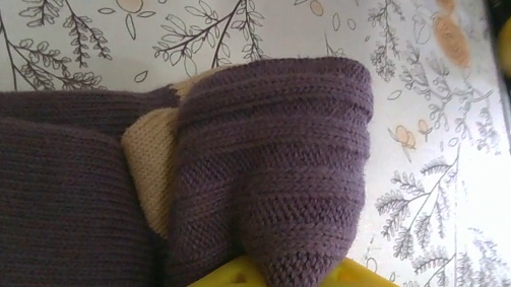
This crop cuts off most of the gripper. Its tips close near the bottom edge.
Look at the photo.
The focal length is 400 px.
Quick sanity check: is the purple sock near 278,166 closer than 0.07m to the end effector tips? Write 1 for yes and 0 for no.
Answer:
1
